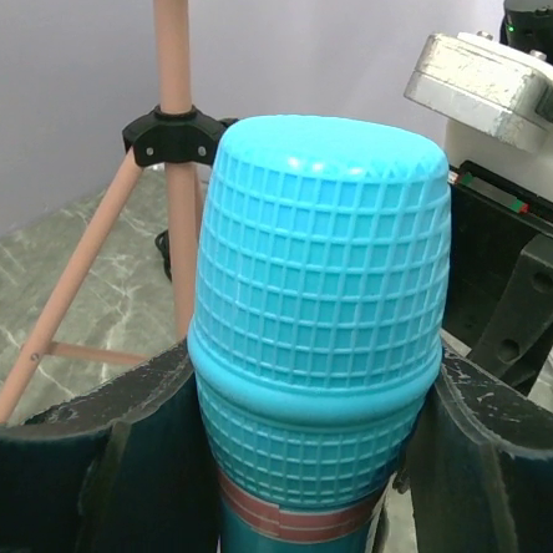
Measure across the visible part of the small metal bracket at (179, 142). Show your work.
Actual size ≈ 2.9 cm
Edges: (179, 114), (180, 162)
Size in pixels = √((180 − 179)² + (162 − 114)²) = 48 px
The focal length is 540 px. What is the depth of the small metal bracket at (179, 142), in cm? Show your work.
Distance = focal length × actual size ÷ size in pixels = 540 × 2.9 ÷ 48 = 32.6 cm
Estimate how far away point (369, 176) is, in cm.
7.3
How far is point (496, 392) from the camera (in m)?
0.088
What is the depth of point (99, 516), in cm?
5.9
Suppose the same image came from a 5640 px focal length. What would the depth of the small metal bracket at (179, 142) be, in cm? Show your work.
Distance = focal length × actual size ÷ size in pixels = 5640 × 2.9 ÷ 48 = 340.8 cm
